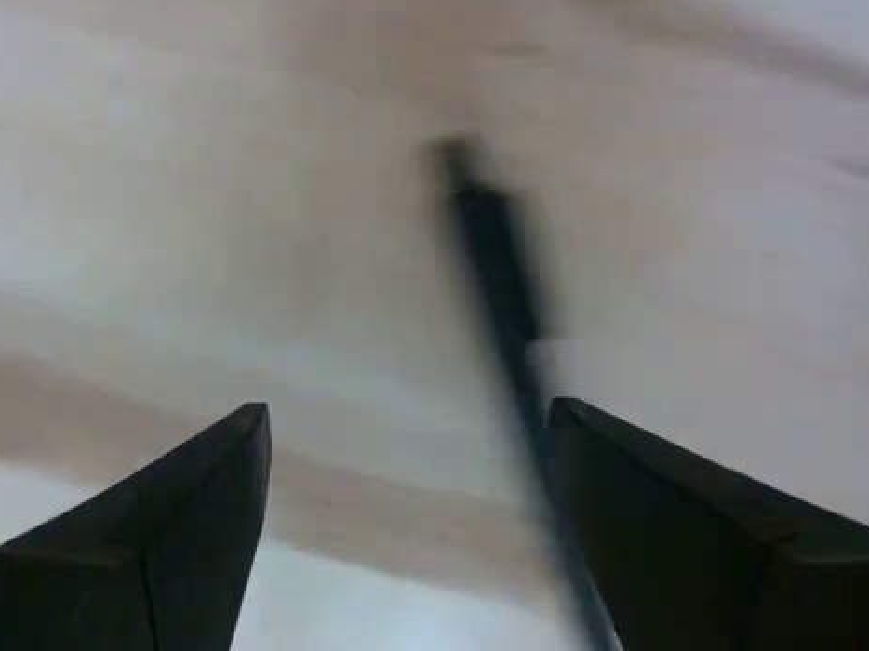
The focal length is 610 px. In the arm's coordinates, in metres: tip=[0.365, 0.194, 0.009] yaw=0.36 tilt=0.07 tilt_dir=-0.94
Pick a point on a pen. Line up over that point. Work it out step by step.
Pen: pixel (497, 300)
Going straight down, the gripper lands at: (400, 387)
Gap right in the picture ≈ 0.016 m
Gap up in the picture ≈ 0.021 m
Picture right, in the arm's axes = (cos(yaw), sin(yaw)) = (cos(0.36), sin(0.36)) = (0.936, 0.352)
Picture up, in the arm's axes = (-sin(yaw), cos(yaw)) = (-0.352, 0.936)
Move = gap right × picture right + gap up × picture up = 0.016 × (0.936, 0.352) + 0.021 × (-0.352, 0.936) = (0.008, 0.025) m
New position = tip + move = (0.365, 0.194) + (0.008, 0.025) = (0.373, 0.219) m
Distance to move = √(0.008² + 0.025²) = 0.026 m
Lined up before moving (within 0.02 m)? 0.026 ≥ 0.02, so no
